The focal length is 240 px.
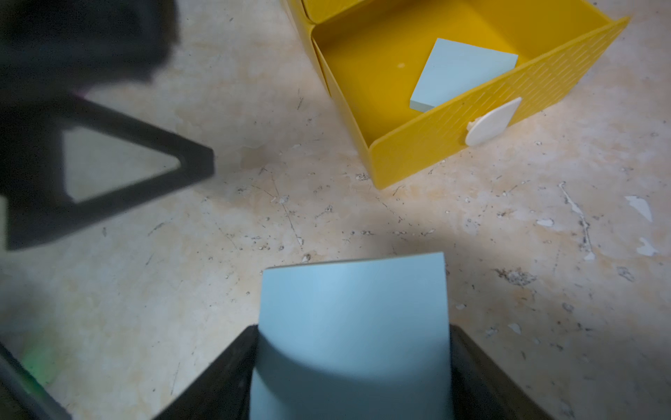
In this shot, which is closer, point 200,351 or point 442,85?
point 200,351

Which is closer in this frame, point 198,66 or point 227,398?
point 227,398

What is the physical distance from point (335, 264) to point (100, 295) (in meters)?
0.272

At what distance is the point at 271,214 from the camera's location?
216 millimetres

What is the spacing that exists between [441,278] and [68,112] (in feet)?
0.486

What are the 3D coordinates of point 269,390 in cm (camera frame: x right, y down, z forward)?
(-2.5, 5.5, 7.5)

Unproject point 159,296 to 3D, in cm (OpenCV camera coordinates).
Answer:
(-16.5, 7.6, 20.7)

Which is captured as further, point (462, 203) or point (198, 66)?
point (198, 66)

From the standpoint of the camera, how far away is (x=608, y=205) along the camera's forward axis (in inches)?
6.70

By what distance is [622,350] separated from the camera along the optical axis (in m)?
0.141

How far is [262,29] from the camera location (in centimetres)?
32.2

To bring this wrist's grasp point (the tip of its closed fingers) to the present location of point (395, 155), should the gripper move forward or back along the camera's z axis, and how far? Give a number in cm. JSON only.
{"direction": "forward", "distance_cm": 7.3}

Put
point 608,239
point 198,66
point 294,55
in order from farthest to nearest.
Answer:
point 198,66 → point 294,55 → point 608,239

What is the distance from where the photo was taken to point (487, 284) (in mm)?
166

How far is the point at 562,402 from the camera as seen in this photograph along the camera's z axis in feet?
0.451

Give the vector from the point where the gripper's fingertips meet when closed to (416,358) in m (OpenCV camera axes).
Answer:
(0.021, -0.007, -0.024)

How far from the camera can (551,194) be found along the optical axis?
180 mm

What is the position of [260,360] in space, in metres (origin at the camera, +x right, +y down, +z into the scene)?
(-0.028, 0.048, 0.077)

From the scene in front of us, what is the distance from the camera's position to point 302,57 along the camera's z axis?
0.285 meters

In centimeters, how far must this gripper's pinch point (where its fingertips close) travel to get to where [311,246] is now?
10.9

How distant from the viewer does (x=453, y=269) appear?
0.173 metres

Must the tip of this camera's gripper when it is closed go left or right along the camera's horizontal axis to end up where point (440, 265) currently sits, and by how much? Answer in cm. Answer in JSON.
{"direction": "right", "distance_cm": 3.0}

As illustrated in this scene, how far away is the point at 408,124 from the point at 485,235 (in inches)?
3.94

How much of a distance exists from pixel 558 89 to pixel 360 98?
164 millimetres

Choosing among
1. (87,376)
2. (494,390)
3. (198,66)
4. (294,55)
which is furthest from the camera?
(198,66)

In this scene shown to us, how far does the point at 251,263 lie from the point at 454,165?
191mm

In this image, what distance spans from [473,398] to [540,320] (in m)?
0.122
